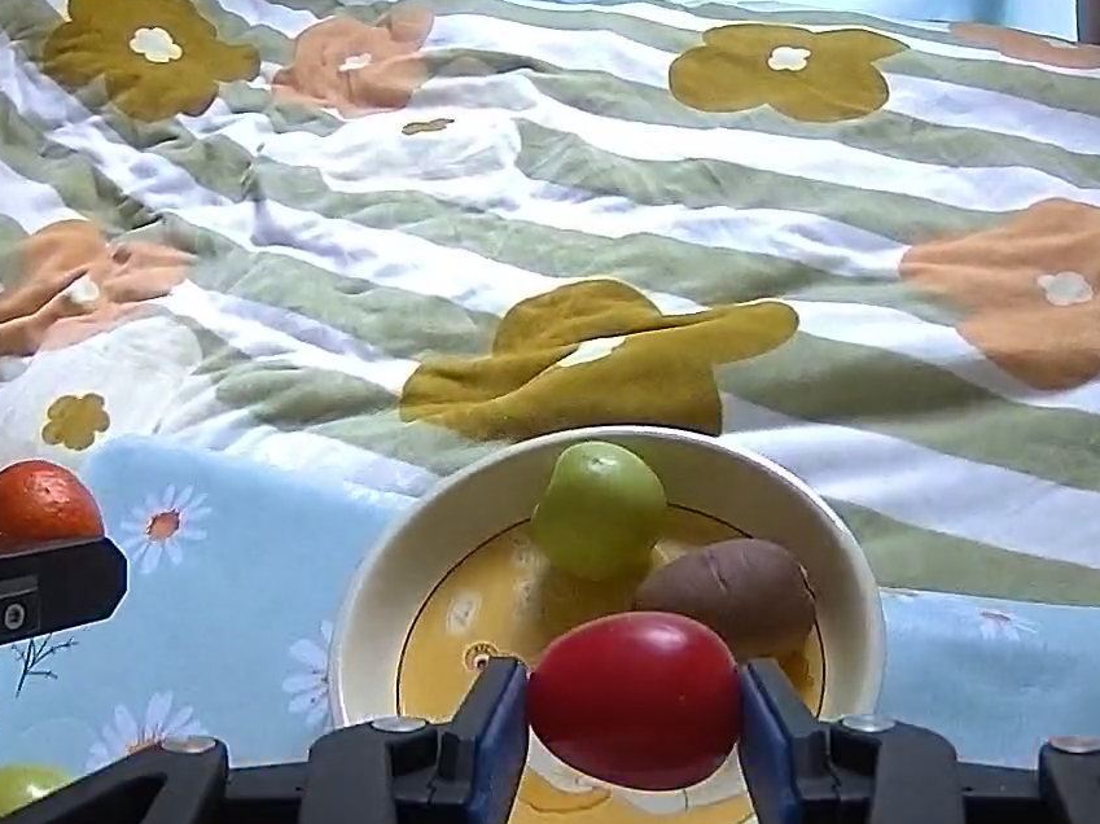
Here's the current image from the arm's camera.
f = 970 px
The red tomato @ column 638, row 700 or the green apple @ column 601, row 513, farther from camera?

The green apple is the more distant one.

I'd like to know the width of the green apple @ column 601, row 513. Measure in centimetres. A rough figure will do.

Roughly 5 centimetres.

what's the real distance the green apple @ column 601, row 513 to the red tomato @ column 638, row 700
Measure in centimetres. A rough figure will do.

My estimate is 23 centimetres.

